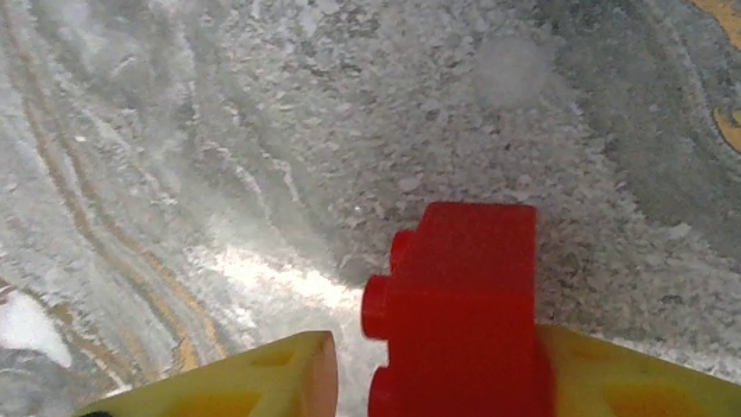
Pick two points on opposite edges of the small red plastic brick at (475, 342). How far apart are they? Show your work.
Real size ≈ 2.0 cm
Endpoints: (388, 342), (535, 342)
Size in the image = 535 - 388 = 147 px
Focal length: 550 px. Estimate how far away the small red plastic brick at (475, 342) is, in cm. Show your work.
Depth = focal length · real size / size in the image = 550 · 2.0 / 147 = 7.5 cm
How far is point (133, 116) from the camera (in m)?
0.107
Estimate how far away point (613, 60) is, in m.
0.087
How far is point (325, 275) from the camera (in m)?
0.108
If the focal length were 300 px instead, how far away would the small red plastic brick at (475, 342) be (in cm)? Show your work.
Depth = focal length · real size / size in the image = 300 · 2.0 / 147 = 4.1 cm
